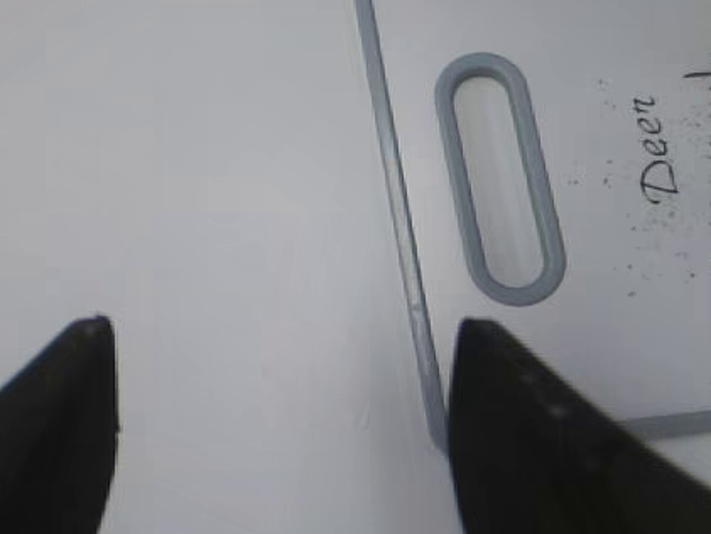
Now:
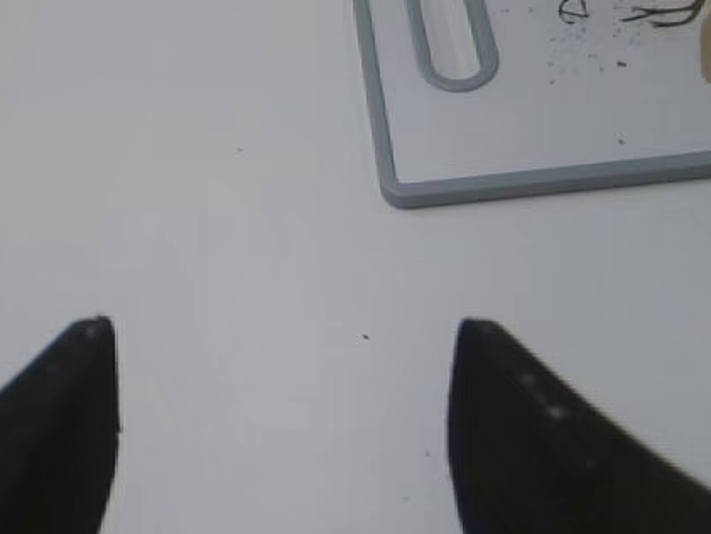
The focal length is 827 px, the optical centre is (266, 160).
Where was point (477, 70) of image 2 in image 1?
[540, 273]
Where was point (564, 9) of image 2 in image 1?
[648, 180]
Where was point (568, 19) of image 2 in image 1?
[652, 196]
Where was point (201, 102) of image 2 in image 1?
[214, 309]
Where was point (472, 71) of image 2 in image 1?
[534, 275]
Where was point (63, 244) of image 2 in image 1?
hidden
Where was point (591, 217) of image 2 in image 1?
hidden
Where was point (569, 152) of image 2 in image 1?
[652, 399]
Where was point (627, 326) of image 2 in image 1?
out of view
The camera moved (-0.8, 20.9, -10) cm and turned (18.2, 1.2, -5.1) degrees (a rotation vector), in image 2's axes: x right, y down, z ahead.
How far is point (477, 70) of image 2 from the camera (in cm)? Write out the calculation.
Same point in image 1: (540, 273)
Lens distortion: small
Without the rotation = (540, 273) rotated by (-18.2, -1.2, 5.1) degrees = (524, 588)
Shift in y = 588 - 70 = 518 px
Pixels from centre = 588 - 160 = 428 px
Depth = (focal length * move down - pixels from centre * move ahead) / shift = (827 * 20.9 - 428 * (-10)) / 518 = (17284.3 - (-4280)) / 518 = 21564.3 / 518 = 41.6 cm
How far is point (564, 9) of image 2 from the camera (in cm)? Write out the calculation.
Same point in image 1: (648, 180)
Lens distortion: small
Without the rotation = (648, 180) rotated by (-18.2, -1.2, 5.1) degrees = (636, 489)
Shift in y = 489 - 9 = 480 px
Pixels from centre = 489 - 160 = 329 px
Depth = (focal length * move down - pixels from centre * move ahead) / shift = (827 * 20.9 - 329 * (-10)) / 480 = (17284.3 - (-3290)) / 480 = 20574.3 / 480 = 42.9 cm
